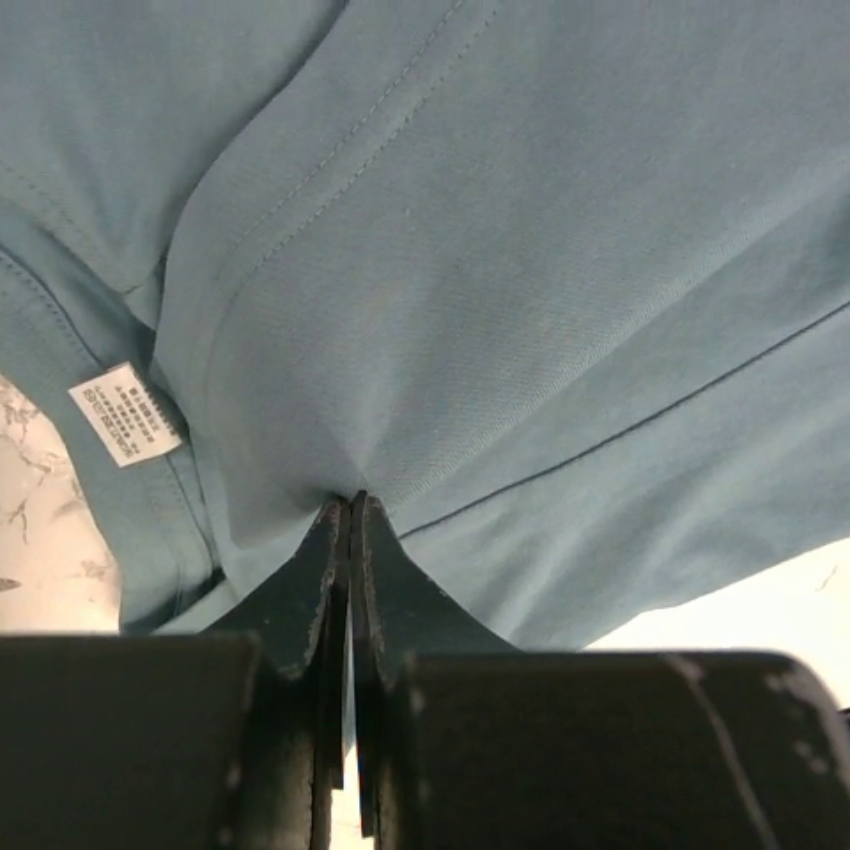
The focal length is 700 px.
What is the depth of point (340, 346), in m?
0.164
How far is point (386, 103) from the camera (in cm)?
15.1
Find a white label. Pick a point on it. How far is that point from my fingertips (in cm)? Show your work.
Where the fingertips would meet: pixel (351, 515), depth ≈ 14.9 cm
White label: pixel (119, 406), depth ≈ 19.0 cm
Ahead = object depth - fingertip depth = 19.0 - 14.9 = 4.1 cm
Right of the fingertips ≈ -6.4 cm
Down from the fingertips ≈ -2.5 cm
Distance = √(ahead² + right² + down²) = √(4.1² + (-6.4)² + (-2.5)²) = 8.0 cm
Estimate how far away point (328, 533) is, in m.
0.119
